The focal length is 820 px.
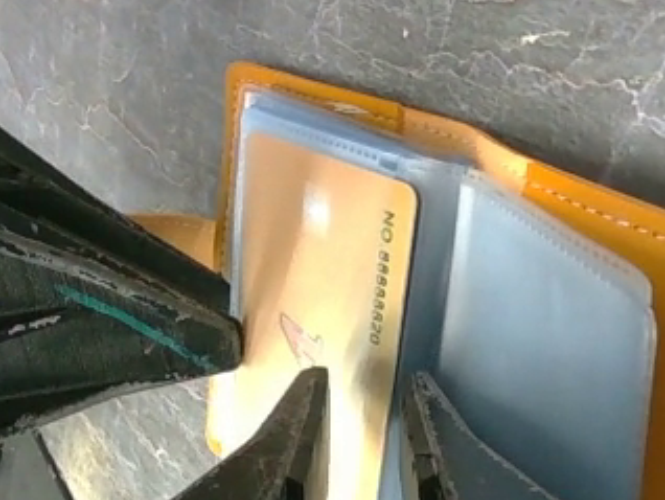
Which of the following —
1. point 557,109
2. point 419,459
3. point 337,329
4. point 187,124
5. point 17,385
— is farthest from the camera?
point 187,124

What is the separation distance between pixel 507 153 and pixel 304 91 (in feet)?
0.195

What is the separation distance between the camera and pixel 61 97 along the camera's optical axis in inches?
11.39

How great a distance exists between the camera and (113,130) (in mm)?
260

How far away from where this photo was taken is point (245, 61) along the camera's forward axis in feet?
0.650

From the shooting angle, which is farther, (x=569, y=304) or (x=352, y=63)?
(x=352, y=63)

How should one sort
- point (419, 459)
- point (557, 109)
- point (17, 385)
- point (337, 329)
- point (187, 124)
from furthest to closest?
point (187, 124) → point (17, 385) → point (337, 329) → point (557, 109) → point (419, 459)

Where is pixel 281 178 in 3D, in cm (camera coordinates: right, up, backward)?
(-1.0, 1.4, -16.7)

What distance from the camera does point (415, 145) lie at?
146 mm

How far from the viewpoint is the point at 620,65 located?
121mm

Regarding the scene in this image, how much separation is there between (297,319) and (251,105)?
0.047 metres

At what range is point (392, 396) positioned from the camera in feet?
0.471

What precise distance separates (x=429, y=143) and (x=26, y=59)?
21.6 centimetres

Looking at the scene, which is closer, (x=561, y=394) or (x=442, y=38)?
(x=561, y=394)

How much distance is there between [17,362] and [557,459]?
11.4 centimetres

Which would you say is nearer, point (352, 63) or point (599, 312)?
point (599, 312)

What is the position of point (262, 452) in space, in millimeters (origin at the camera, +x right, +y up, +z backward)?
(-9, -25, -102)

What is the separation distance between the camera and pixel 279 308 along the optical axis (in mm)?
174

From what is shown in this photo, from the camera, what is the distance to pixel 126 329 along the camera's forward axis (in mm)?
174

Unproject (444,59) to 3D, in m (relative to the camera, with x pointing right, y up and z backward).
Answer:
(0.020, 0.034, -0.149)

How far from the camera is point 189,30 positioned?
0.714ft

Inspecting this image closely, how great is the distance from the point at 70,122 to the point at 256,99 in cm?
13.1

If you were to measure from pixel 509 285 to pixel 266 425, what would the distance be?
1.65 inches
